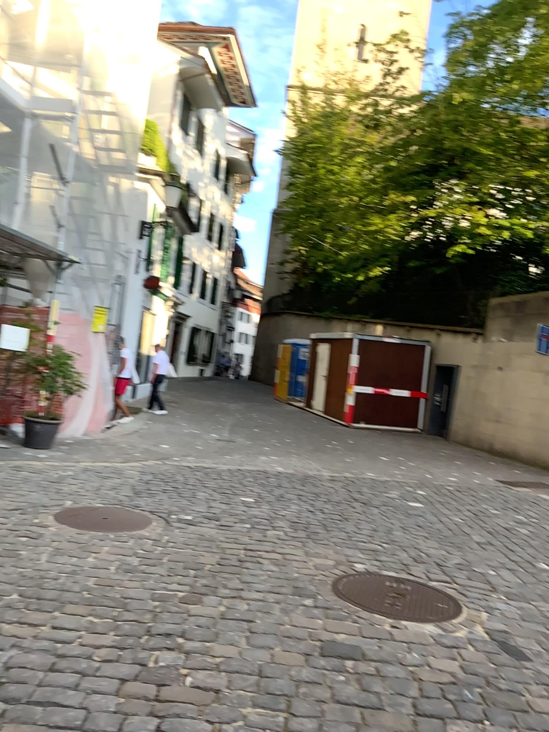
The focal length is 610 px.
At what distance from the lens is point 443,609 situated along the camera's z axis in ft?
11.2

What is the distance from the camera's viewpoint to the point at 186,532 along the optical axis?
4410mm

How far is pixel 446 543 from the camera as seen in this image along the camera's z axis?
486 centimetres

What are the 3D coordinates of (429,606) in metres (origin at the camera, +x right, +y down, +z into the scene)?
(0.87, 1.39, 3.42)

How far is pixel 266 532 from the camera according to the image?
4641 mm

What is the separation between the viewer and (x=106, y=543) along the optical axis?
3.99 m

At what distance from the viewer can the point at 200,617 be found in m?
3.03

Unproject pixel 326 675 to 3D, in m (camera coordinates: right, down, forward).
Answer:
(0.22, 1.34, 2.59)

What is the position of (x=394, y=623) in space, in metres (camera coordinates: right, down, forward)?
(0.64, 1.40, 3.22)

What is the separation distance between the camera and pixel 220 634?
9.38ft

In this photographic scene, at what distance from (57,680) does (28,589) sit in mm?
926

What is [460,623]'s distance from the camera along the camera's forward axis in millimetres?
3305

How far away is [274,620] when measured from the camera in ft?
10.1

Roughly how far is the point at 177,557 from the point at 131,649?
1.22m
